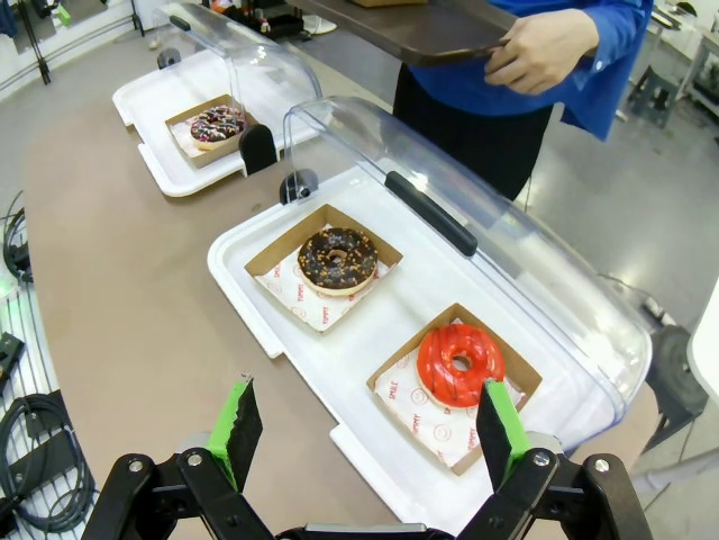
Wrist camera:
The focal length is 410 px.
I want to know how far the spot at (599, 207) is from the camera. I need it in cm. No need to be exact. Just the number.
188
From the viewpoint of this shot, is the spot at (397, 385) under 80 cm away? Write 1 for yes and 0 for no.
1
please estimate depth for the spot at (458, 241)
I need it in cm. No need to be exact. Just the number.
28
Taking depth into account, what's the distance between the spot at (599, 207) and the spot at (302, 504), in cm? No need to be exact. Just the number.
211
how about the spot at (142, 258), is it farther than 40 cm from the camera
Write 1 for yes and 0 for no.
1
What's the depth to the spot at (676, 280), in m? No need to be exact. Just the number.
1.64
